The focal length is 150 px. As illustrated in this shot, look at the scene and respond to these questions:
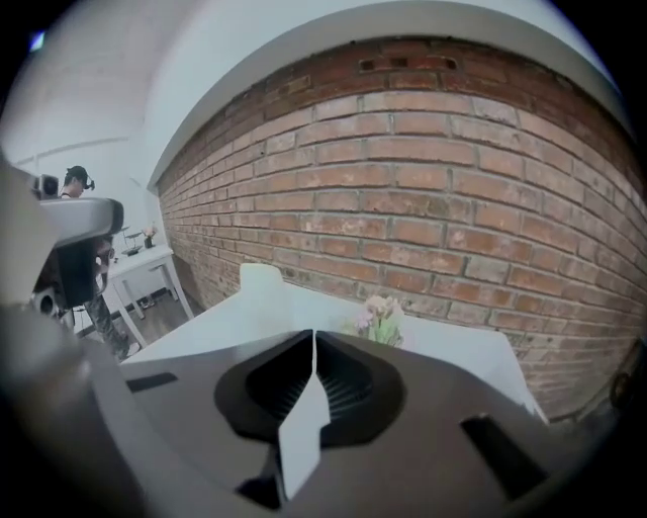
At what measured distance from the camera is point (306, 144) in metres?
0.343

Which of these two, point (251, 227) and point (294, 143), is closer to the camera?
point (294, 143)

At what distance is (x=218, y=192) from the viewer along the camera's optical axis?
1.907 feet

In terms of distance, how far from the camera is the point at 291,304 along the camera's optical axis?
428 millimetres

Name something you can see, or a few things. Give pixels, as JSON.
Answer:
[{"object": "small white side table", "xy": [141, 266]}]

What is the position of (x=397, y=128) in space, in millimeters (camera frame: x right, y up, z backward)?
(167, 268, -240)

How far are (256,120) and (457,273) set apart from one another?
0.717 metres

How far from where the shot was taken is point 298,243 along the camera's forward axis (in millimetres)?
454

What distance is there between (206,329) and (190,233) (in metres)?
0.888

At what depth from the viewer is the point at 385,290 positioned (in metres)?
0.369

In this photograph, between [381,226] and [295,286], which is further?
[295,286]

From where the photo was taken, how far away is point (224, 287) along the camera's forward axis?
0.834 meters

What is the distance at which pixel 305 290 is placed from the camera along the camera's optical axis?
0.485 m

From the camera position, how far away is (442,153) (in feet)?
0.713

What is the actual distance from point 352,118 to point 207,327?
0.633 meters

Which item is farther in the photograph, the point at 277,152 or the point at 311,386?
the point at 277,152

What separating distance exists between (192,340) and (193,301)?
63.68 inches

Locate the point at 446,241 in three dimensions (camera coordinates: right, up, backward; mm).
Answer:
(273, 35, -267)
